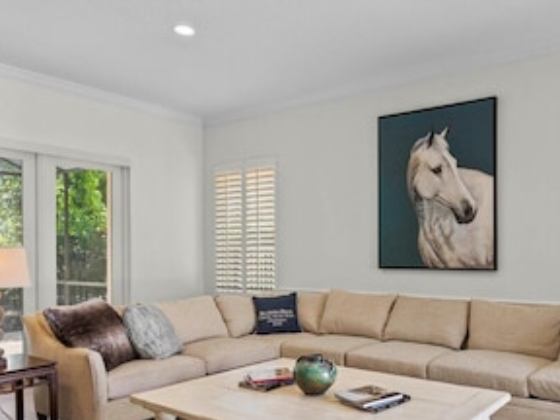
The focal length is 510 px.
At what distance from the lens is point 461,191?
4.19 meters

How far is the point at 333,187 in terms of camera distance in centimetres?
523

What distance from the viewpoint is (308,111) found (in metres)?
5.53

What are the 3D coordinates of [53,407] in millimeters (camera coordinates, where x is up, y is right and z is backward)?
(-1223, -1335, -3354)

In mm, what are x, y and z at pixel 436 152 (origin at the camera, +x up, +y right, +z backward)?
(495, 1388, -4385)

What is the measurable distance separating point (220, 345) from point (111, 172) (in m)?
2.52

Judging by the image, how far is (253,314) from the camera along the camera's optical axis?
4981 millimetres

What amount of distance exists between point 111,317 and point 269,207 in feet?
7.69

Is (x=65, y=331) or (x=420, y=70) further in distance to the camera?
(x=420, y=70)

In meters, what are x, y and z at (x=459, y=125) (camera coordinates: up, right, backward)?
(0.71, 1.55, -4.26)

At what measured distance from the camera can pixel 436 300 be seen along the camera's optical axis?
4.10m

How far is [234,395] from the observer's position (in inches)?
106

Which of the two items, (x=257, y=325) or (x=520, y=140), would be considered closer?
(x=520, y=140)

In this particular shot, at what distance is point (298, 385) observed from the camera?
264 centimetres

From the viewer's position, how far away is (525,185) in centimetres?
384

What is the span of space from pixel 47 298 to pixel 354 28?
12.3 ft

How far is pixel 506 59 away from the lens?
4.02m

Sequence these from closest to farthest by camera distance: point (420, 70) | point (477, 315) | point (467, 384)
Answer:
point (467, 384) < point (477, 315) < point (420, 70)

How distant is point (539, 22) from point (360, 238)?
2.40 metres

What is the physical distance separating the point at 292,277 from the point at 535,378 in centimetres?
306

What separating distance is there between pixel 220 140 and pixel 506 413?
4.58 m

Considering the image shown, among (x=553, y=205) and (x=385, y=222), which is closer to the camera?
(x=553, y=205)

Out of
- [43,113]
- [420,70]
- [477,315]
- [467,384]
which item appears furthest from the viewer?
[43,113]
